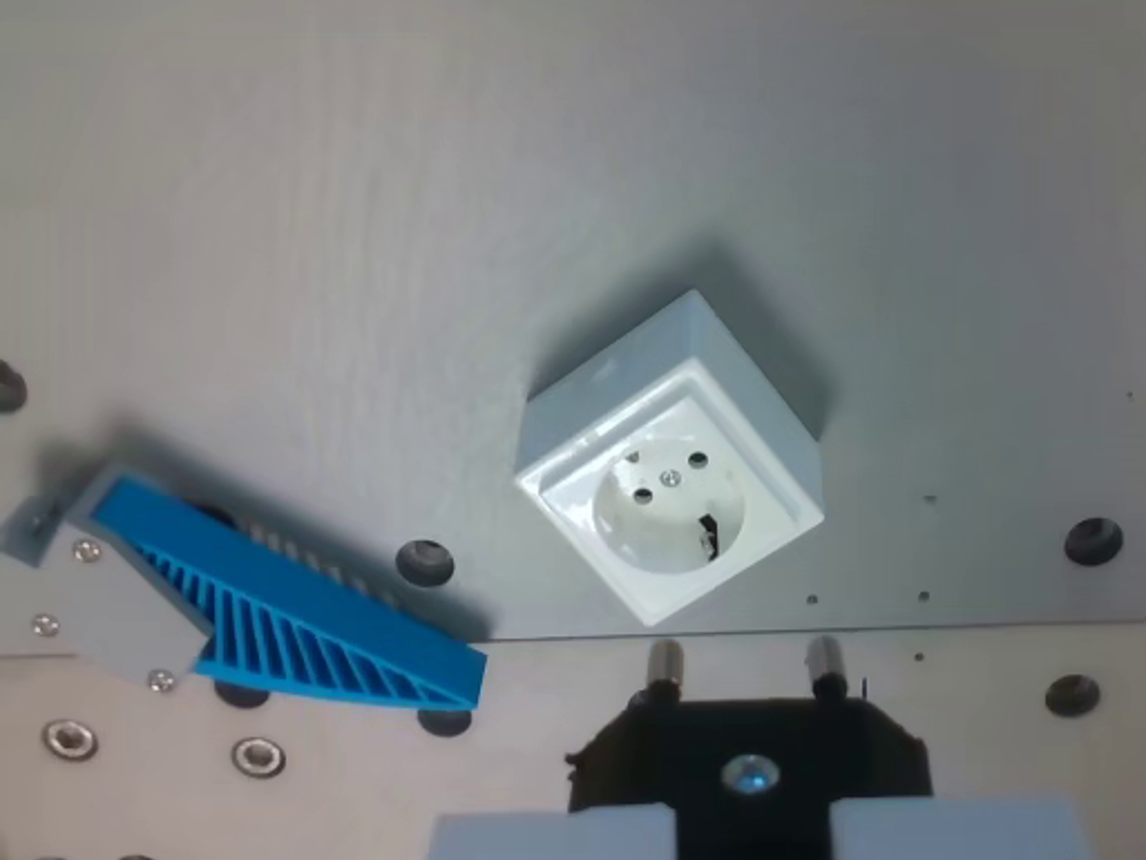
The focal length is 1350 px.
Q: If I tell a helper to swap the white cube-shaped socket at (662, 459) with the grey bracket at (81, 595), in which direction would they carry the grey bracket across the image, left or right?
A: Right
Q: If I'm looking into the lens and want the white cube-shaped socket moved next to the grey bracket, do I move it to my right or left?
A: Right
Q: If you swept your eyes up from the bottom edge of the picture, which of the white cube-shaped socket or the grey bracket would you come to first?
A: The grey bracket
